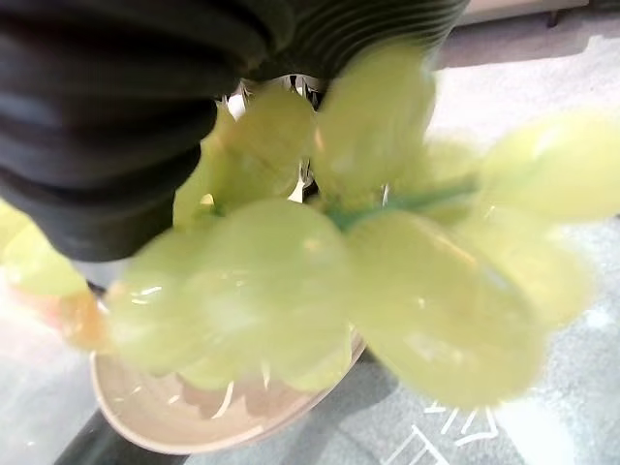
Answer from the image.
Depth reading at the surface at <42, 223> in inches? Answer in JSON.
=> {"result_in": 2.4}
Checking: how far is the surface at <447, 391> from the surface at <204, 31> in inches? Answer in JSON.
=> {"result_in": 3.0}
For this image, determine the depth of the surface at <387, 356>. I need it in inches. Answer in JSON.
=> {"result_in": 2.6}
dist the surface at <392, 87> to the surface at <42, 223> in inches? Answer in JSON.
=> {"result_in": 3.1}
What's the depth to the surface at <370, 226> in inches? Answer in JSON.
=> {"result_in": 2.9}
How far from the camera would you say the surface at <204, 31> is in inches? Answer in JSON.
=> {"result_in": 1.7}
If I'm looking through this camera, how far away is the surface at <392, 87> in inches? Answer in JSON.
=> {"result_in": 2.6}
How far back from the lens is the surface at <447, 391> in inches? Answer in JSON.
=> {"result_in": 2.4}
